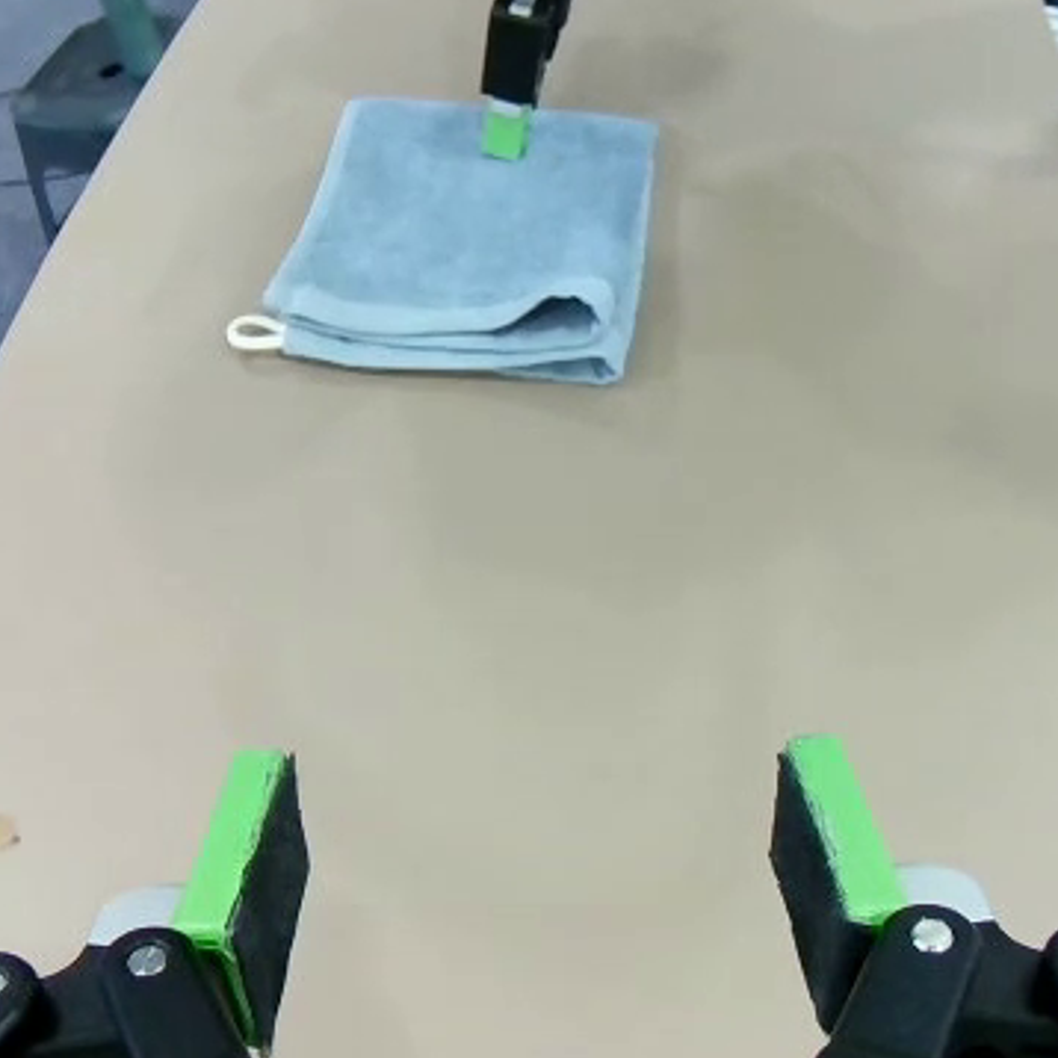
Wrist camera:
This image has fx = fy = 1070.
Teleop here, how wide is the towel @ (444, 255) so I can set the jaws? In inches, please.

About 7 in.

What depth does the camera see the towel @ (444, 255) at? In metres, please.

About 0.53 m.

